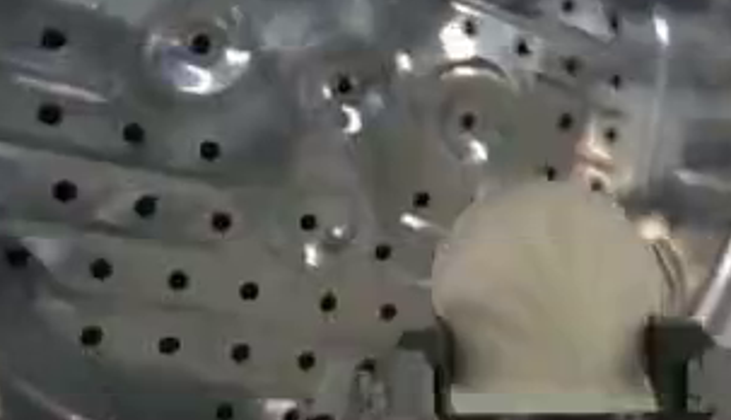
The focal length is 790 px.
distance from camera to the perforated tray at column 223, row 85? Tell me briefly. Looking through the camera, the perforated tray at column 223, row 85 is about 0.276 meters away.
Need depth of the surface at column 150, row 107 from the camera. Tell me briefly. Along the camera's viewing axis, the surface at column 150, row 107 is 0.271 meters out.
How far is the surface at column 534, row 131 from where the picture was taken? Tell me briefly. The range from the camera to the surface at column 534, row 131 is 0.306 meters.
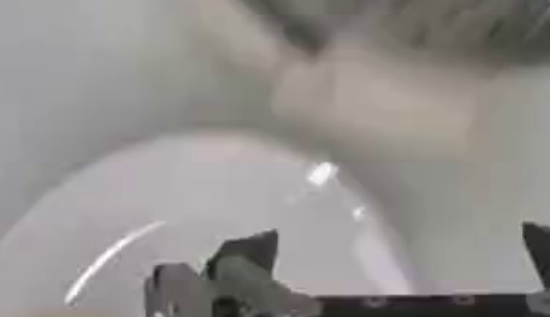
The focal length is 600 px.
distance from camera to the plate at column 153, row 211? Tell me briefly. Looking through the camera, the plate at column 153, row 211 is about 0.428 meters away.
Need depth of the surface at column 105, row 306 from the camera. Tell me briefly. Along the camera's viewing axis, the surface at column 105, row 306 is 0.426 meters out.
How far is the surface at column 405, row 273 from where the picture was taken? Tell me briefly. The range from the camera to the surface at column 405, row 273 is 0.468 meters.
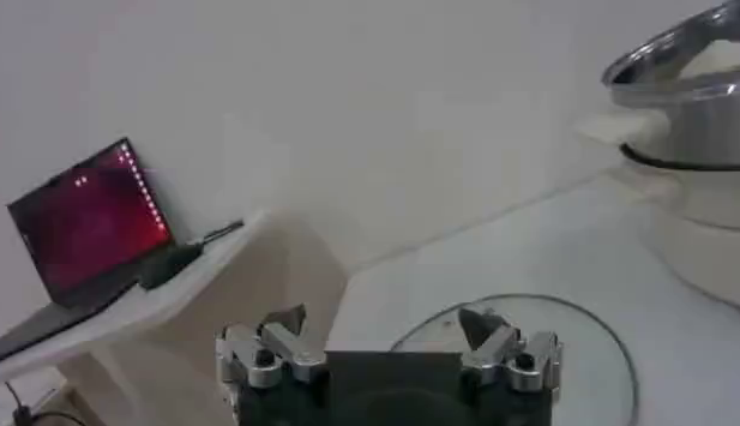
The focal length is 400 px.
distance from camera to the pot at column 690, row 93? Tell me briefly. Looking through the camera, the pot at column 690, row 93 is about 0.280 meters away.
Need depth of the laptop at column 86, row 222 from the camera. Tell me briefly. Along the camera's viewing axis, the laptop at column 86, row 222 is 0.831 meters out.
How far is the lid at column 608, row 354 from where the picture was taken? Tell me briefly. The range from the camera to the lid at column 608, row 354 is 0.373 meters.
